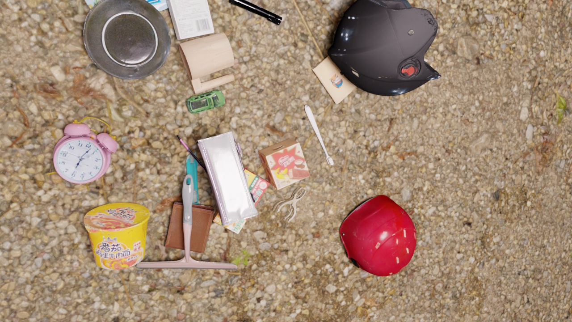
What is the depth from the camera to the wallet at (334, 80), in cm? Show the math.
Edge pixels: (318, 63), (346, 96)
True span parallel to the image plane: about 11.3 cm
Span in the image = sqrt((346 - 318)^2 + (96 - 63)^2) = 43 px
Focal length: about 410 px
Depth = focal length * true span / span in the image = 410 * 11.3 / 43 = 107.7 cm
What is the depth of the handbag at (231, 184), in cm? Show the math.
Edge pixels: (215, 135), (241, 220)
True span parallel to the image plane: about 20.6 cm
Span in the image = sqrt((241 - 215)^2 + (220 - 135)^2) = 89 px
Depth = focal length * true span / span in the image = 410 * 20.6 / 89 = 94.9 cm
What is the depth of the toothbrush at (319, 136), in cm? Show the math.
Edge pixels: (305, 104), (331, 165)
True span parallel to the image plane: about 17.5 cm
Span in the image = sqrt((331 - 305)^2 + (165 - 104)^2) = 66 px
Depth = focal length * true span / span in the image = 410 * 17.5 / 66 = 108.7 cm
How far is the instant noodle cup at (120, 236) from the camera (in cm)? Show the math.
Edge pixels: (116, 202), (116, 269)
True span parallel to the image plane: about 15.1 cm
Span in the image = 269 - 202 = 67 px
Depth = focal length * true span / span in the image = 410 * 15.1 / 67 = 92.4 cm
